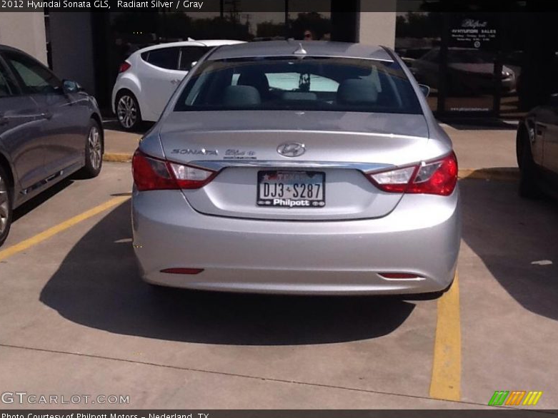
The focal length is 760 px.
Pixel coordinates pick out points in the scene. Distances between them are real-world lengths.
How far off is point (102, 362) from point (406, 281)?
1688mm

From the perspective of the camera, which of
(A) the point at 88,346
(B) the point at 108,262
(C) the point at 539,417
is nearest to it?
(C) the point at 539,417

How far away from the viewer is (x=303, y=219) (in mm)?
3994

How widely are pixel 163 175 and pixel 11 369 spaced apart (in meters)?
1.29

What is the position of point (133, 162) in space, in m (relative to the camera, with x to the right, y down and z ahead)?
(-0.84, -0.27, 4.42)

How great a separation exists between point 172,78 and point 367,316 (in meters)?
8.02

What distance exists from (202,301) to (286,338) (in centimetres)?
76

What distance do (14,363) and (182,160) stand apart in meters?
1.40

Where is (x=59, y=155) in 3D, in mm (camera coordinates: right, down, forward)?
(-2112, -513, 7346)

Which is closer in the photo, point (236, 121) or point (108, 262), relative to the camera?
point (236, 121)

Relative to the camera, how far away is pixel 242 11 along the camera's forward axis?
1503cm

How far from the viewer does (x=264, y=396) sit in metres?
3.74

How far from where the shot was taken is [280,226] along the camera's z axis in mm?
3992

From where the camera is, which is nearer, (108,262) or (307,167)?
(307,167)

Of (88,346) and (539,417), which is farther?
(88,346)

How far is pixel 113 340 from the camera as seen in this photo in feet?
14.4

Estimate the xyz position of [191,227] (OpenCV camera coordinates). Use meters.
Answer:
(-0.46, 0.10, 4.06)

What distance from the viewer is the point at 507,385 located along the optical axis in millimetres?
3895

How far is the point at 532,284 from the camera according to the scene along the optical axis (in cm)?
540

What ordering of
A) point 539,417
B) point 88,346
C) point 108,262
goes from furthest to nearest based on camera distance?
point 108,262
point 88,346
point 539,417

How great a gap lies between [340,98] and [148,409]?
231cm

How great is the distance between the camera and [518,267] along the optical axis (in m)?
5.76

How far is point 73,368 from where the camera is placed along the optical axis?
4.01m
